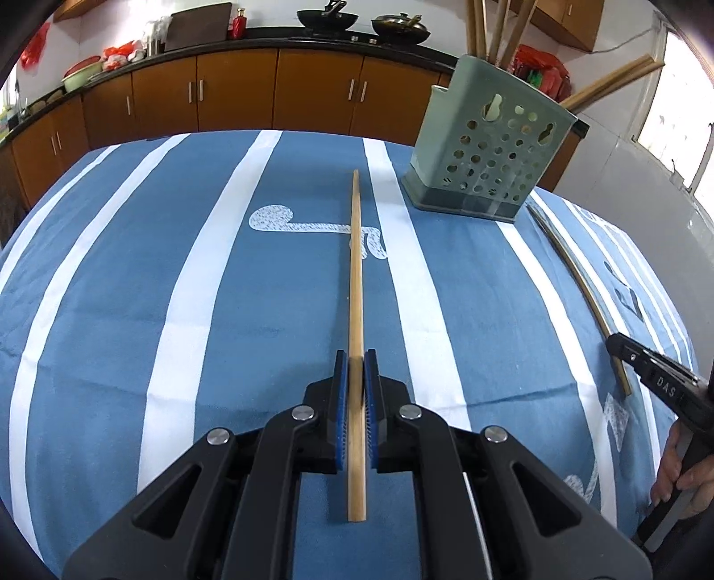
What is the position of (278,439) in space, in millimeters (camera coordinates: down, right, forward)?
(41, -21, 65)

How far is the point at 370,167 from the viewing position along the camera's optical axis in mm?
272

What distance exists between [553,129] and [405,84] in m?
1.187

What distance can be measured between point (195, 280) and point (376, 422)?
0.427 ft

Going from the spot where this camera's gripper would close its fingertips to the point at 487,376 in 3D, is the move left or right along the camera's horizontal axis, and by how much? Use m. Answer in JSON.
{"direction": "right", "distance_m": 0.076}

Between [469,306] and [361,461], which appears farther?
[469,306]

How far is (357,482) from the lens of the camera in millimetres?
91

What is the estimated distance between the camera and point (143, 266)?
141 millimetres

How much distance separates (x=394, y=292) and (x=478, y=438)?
109 millimetres

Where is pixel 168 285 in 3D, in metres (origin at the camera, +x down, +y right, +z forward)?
(-0.002, -0.112, 0.137)

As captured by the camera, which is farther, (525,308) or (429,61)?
(429,61)

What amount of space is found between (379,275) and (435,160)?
112 millimetres

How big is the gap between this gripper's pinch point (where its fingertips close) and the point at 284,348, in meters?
0.036

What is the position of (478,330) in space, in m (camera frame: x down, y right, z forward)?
(0.026, 0.077, 0.159)

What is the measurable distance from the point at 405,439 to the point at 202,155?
0.314m

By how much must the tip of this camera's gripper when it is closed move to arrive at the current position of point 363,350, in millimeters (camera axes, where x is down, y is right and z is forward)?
(-5, 4, 2)

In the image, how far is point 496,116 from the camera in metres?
0.163

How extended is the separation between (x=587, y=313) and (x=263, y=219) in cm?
30.2

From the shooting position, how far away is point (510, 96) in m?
0.145

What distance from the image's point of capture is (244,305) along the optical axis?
0.462ft

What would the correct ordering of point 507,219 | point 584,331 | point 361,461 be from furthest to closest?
point 507,219 > point 584,331 > point 361,461

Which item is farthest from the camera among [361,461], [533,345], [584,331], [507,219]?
[507,219]

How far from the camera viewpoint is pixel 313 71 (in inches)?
36.53

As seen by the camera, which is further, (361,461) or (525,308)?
(525,308)

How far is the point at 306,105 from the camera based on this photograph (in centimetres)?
106.1

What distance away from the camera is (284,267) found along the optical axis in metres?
0.163

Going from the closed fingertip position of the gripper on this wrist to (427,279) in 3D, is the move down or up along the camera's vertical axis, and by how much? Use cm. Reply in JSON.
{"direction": "up", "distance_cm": 4.1}
